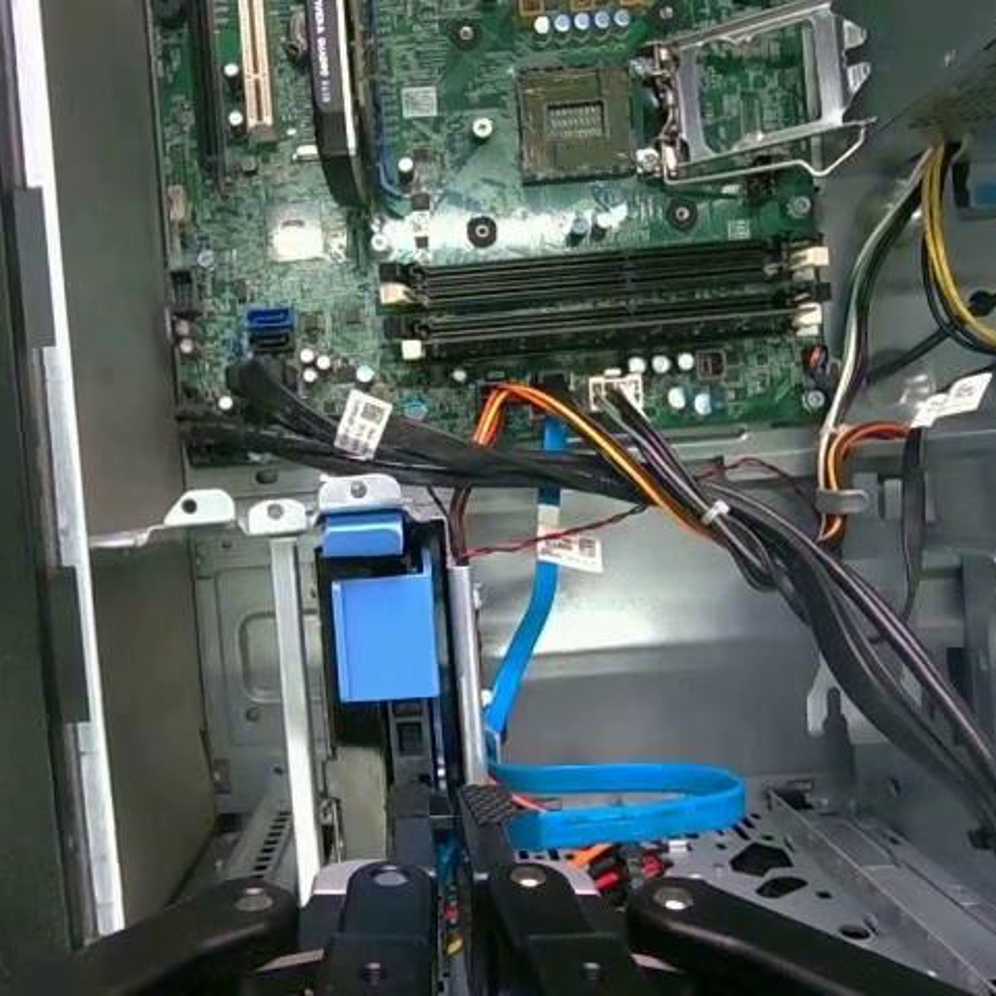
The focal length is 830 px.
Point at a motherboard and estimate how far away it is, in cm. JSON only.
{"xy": [422, 208], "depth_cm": 31.1}
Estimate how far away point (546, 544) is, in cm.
26.5
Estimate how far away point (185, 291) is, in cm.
30.8
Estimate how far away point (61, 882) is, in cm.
16.1
